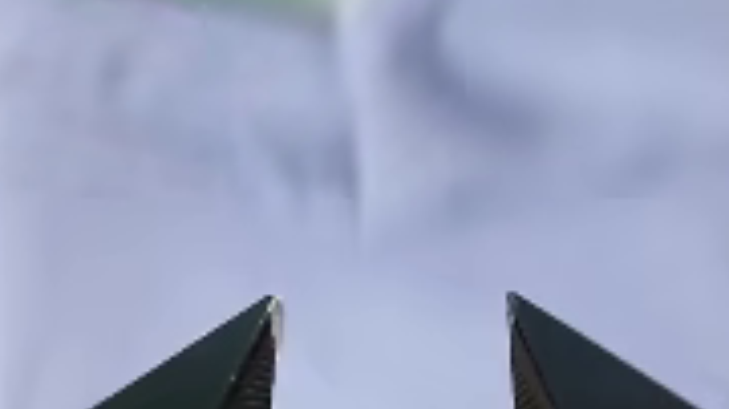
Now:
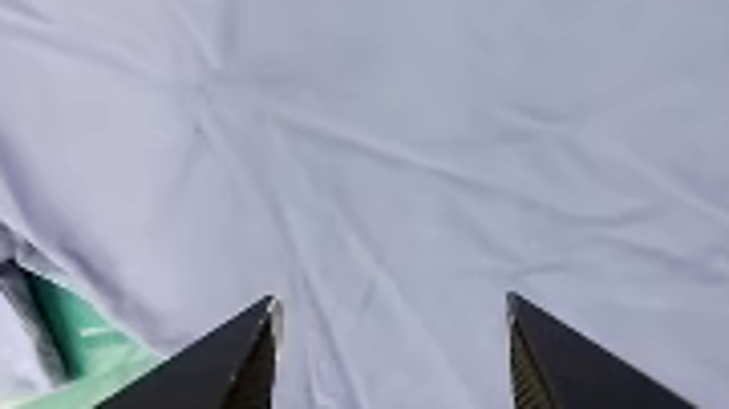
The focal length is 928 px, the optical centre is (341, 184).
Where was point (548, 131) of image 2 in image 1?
out of view
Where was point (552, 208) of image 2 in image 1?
out of view
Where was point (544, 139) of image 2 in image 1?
out of view
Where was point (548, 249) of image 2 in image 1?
out of view
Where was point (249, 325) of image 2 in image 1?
on the gripper
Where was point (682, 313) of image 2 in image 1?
out of view
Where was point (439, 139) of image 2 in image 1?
out of view
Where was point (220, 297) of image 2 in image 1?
out of view
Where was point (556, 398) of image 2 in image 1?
on the gripper
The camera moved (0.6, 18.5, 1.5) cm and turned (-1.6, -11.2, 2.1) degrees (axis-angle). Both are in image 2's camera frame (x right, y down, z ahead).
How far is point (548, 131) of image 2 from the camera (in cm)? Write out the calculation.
Same point in image 1: out of view, so can't triangulate
Depth ≈ 33.8 cm
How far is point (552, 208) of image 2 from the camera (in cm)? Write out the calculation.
Same point in image 1: out of view, so can't triangulate
Depth ≈ 34.2 cm
